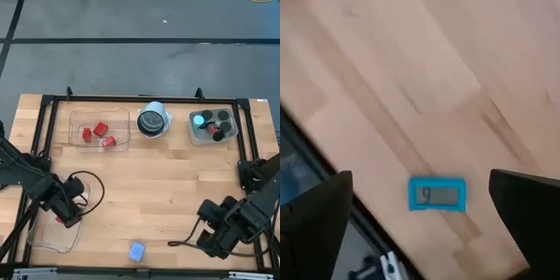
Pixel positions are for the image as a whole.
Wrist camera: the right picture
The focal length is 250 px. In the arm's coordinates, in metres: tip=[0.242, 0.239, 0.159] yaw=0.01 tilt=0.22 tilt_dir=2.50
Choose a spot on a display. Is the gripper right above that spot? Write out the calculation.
Display: at (438, 194)
Where the gripper would land: (437, 121)
Offset right in the image ≈ 0.004 m
Offset up in the image ≈ -0.079 m
Image right, in the arm's axes = (cos(yaw), sin(yaw)) = (cos(0.01), sin(0.01)) = (1.000, 0.010)
Image up, in the arm's axes = (-sin(yaw), cos(yaw)) = (-0.010, 1.000)
Move = offset right × image right + offset up × image up = 0.004 × (1.000, 0.010) + (-0.079) × (-0.010, 1.000) = (0.005, -0.079) m
New position = tip + move = (0.242, 0.239) + (0.005, -0.079) = (0.247, 0.160) m
Distance to move = √(0.005² + (-0.079)²) = 0.079 m
Lined up (within 0.02 m)? 0.079 ≥ 0.02, so no
